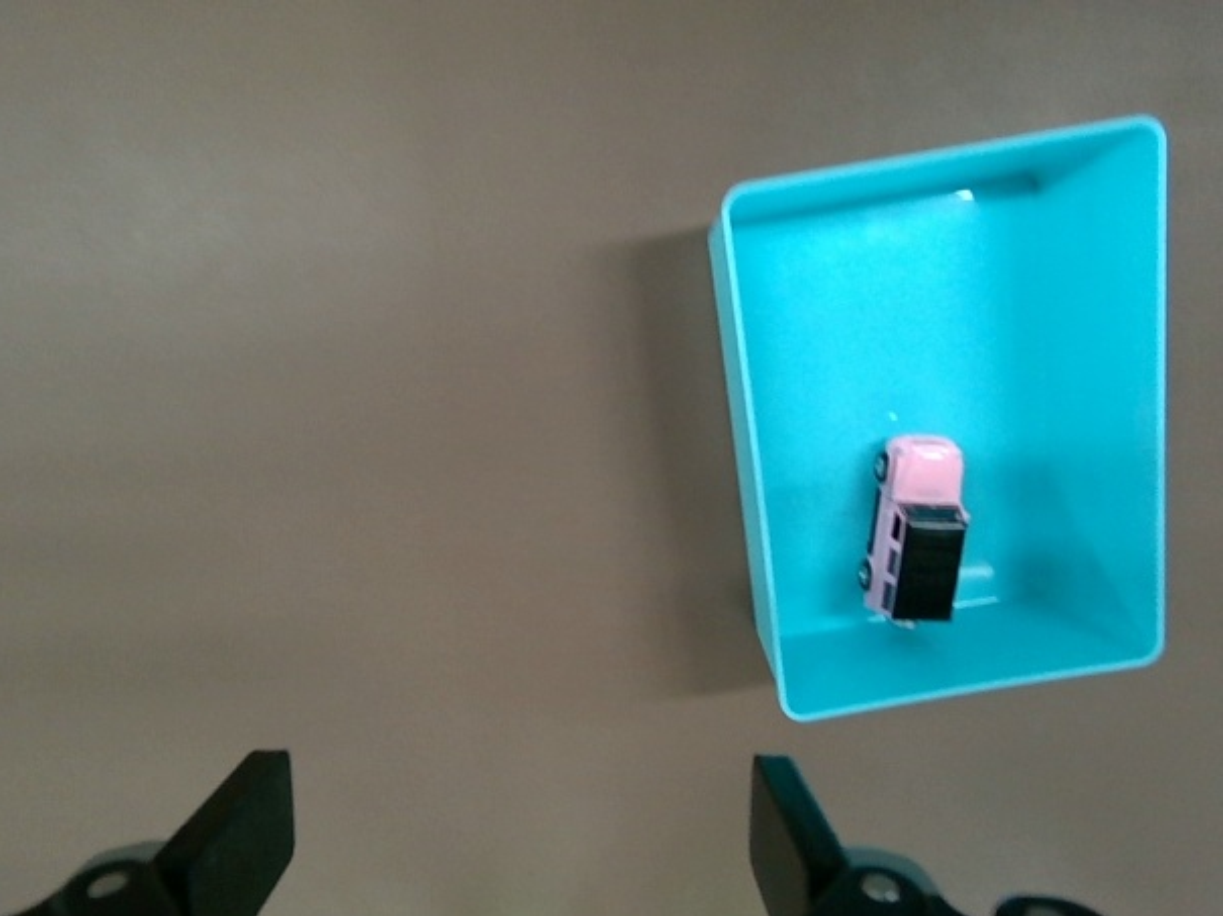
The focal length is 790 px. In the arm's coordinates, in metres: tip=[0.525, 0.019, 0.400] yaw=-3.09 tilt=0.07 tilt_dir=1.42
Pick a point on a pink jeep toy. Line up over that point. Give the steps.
Pink jeep toy: at (920, 516)
Where the gripper would land: (568, 471)
Offset right in the picture: about 0.236 m
Offset up in the picture: about -0.027 m
Picture right, in the arm's axes = (cos(yaw), sin(yaw)) = (cos(-3.09), sin(-3.09)) = (-0.999, -0.052)
Picture up, in the arm's axes = (-sin(yaw), cos(yaw)) = (0.052, -0.999)
Move = offset right * picture right + offset up * picture up = 0.236 * (-0.999, -0.052) + (-0.027) * (0.052, -0.999) = (-0.237, 0.015) m
Goal = tip + move = (0.525, 0.019) + (-0.237, 0.015) = (0.288, 0.034) m
Distance to move = sqrt((-0.237)^2 + 0.015^2) = 0.237 m
Lined up already (within 0.02 m)? 0.237 >= 0.02, so no
